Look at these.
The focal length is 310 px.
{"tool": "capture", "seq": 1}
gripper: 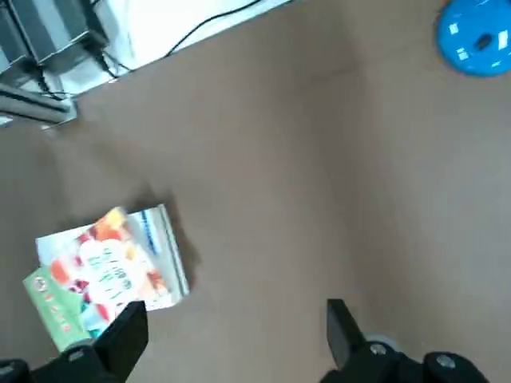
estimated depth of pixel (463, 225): 487 mm.
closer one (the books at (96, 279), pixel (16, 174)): The books at (96, 279).
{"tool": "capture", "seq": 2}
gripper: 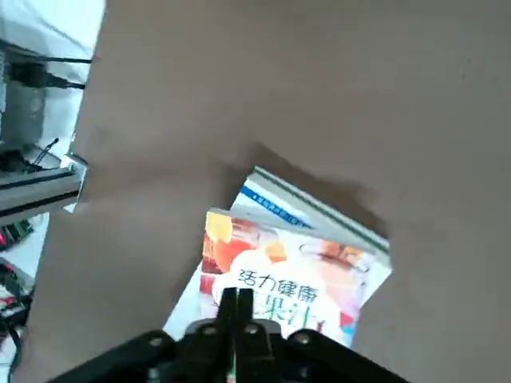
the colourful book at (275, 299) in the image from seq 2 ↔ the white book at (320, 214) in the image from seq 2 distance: 102 mm.
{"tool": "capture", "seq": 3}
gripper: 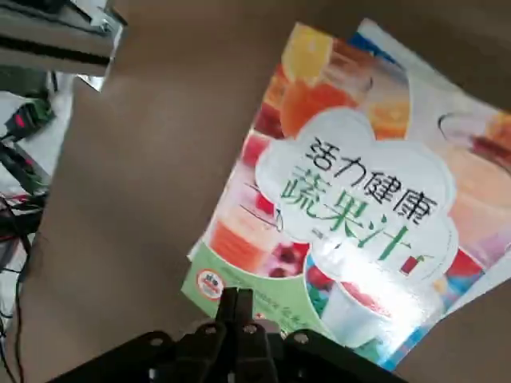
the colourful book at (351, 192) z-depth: 202 mm.
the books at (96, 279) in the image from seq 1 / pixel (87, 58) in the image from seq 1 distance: 408 mm.
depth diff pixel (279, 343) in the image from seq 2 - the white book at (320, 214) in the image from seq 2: -218 mm.
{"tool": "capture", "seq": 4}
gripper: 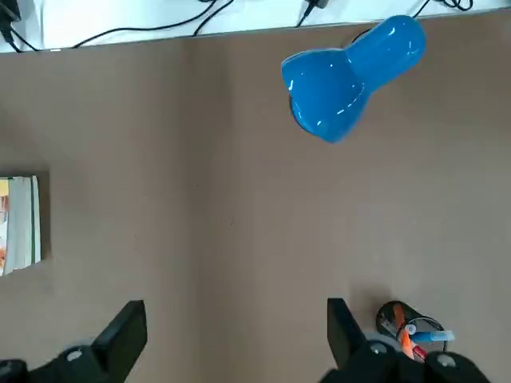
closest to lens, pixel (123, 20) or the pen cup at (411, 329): The pen cup at (411, 329).
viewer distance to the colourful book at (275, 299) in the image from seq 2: 329 mm.
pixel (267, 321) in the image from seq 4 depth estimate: 618 mm.
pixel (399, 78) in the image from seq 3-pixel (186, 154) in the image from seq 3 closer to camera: Pixel (399, 78) in the image from seq 3.
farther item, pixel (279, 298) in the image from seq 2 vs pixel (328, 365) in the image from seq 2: Pixel (279, 298) in the image from seq 2.
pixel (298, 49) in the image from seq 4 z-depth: 634 mm.
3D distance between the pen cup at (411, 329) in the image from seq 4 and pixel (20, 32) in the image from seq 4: 935 mm.
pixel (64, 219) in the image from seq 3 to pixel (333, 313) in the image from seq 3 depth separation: 201 mm.
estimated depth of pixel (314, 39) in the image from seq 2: 316 mm.
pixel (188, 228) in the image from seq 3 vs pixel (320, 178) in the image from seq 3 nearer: Pixel (320, 178) in the image from seq 3.
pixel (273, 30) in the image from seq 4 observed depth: 633 mm.
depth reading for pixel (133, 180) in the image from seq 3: 354 mm.
